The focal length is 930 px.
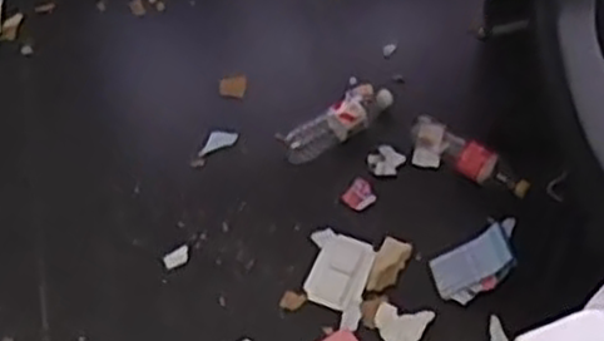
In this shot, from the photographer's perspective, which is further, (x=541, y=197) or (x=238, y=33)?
(x=238, y=33)

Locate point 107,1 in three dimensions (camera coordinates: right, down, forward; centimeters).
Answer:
(-38.0, -32.9, 184.2)

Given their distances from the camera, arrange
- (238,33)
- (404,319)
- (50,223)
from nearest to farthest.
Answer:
(404,319)
(50,223)
(238,33)

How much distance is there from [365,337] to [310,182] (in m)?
0.302

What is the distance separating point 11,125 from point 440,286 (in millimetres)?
802

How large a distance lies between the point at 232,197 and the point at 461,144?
1.299ft

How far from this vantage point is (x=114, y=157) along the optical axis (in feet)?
5.345

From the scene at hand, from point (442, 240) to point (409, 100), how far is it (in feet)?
0.883

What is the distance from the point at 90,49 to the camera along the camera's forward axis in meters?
1.762

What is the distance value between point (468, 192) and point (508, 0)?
374 millimetres

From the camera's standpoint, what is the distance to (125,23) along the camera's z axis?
5.940 feet

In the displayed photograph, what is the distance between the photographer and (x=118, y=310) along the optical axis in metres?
1.475

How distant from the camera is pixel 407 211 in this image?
1532 mm

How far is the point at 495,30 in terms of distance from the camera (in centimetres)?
170.6

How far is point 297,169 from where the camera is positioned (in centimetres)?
158.9

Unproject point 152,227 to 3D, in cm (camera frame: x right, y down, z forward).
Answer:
(-25.2, 9.7, 157.2)

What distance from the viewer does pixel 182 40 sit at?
71.63 inches

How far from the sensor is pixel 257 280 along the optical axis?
1492mm

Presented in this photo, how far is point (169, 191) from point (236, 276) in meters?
0.207

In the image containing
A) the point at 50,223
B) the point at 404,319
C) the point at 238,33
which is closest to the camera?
the point at 404,319

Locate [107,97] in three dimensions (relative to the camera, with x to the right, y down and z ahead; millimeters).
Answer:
(-351, -132, 1695)

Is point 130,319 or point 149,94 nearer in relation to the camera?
point 130,319
